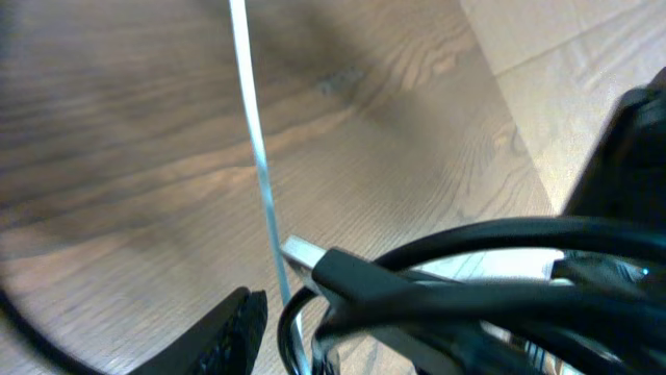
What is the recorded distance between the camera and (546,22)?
0.65 meters

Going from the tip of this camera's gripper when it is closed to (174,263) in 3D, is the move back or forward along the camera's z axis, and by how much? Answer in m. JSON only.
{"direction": "forward", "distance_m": 0.118}

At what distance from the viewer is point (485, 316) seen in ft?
0.20

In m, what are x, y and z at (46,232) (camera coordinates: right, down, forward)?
(-0.152, 0.024, 0.175)

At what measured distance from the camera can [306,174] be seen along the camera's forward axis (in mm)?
306

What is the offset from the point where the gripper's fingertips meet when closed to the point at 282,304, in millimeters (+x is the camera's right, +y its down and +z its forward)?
(-39, 55, 161)

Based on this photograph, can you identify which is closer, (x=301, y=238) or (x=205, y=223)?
(x=205, y=223)

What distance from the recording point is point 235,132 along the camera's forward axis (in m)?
0.27

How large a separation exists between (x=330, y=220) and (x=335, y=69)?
6.80 inches

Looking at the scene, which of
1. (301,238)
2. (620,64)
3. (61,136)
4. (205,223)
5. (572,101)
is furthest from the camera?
(572,101)

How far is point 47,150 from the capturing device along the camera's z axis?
7.27 inches

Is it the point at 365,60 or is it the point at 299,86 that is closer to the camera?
the point at 299,86

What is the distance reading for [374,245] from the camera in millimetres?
342

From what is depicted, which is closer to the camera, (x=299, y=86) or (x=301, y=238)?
(x=301, y=238)

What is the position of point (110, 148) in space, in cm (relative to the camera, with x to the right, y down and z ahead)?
(-13.8, -2.4, 20.6)

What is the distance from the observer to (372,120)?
39.5 centimetres

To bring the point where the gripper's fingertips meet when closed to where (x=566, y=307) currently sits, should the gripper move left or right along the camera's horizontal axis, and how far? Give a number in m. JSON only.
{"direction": "right", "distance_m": 0.041}

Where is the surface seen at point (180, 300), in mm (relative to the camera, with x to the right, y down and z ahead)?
(-97, 70, 210)

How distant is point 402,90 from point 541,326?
0.43m

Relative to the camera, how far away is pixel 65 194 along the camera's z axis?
0.606 feet

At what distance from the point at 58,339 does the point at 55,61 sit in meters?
0.16

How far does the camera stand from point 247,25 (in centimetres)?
30.4

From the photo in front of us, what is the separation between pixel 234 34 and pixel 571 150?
0.73 m

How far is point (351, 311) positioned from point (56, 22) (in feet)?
0.82

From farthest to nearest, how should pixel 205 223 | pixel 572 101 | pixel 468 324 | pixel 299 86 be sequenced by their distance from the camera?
pixel 572 101
pixel 299 86
pixel 205 223
pixel 468 324

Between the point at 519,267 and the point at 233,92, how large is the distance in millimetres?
539

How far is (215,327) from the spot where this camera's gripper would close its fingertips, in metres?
0.04
